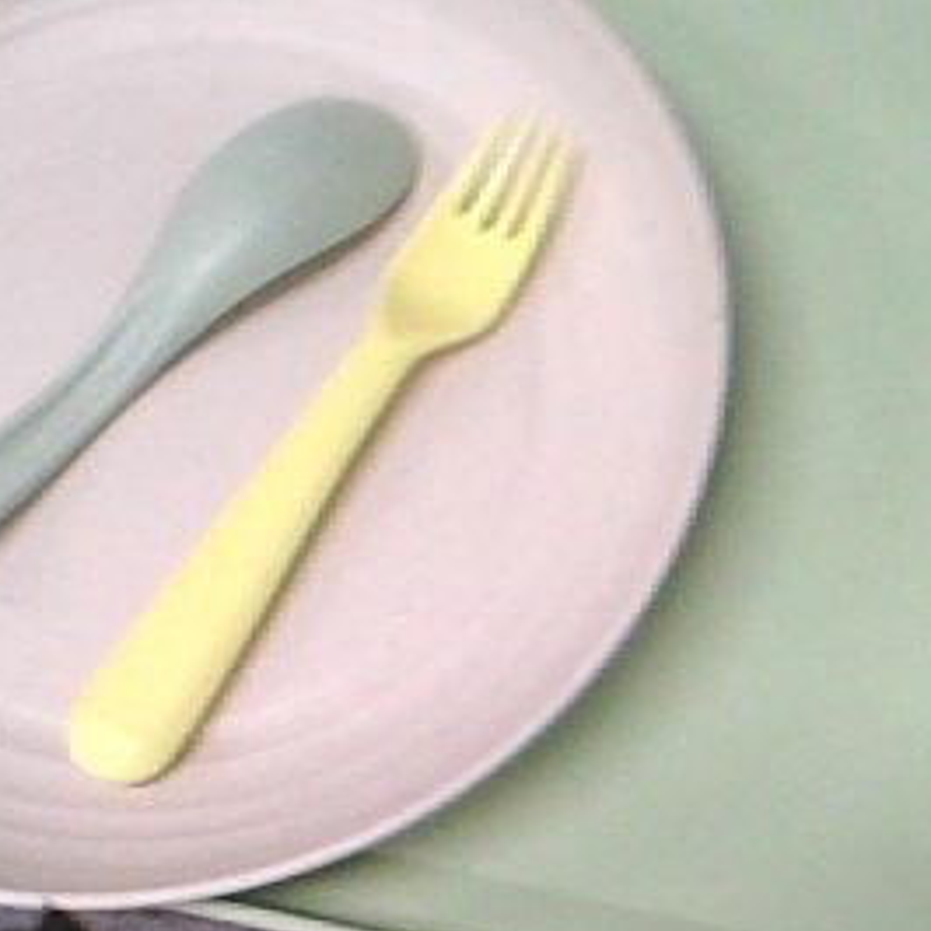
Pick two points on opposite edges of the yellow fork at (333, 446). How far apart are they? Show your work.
Real size ≈ 16.2 cm
Edge pixels: (99, 771), (559, 133)
Size in the image = √((559 - 99)² + (771 - 133)²) = 787 px
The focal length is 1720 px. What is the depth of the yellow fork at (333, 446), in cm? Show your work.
Distance from the camera = focal length × real size / size in the image = 1720 × 16.2 / 787 = 35.4 cm
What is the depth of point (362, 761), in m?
0.318
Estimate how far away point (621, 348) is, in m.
0.342
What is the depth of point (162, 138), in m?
0.380
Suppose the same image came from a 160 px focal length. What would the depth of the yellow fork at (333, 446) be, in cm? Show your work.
Distance from the camera = focal length × real size / size in the image = 160 × 16.2 / 787 = 3.3 cm
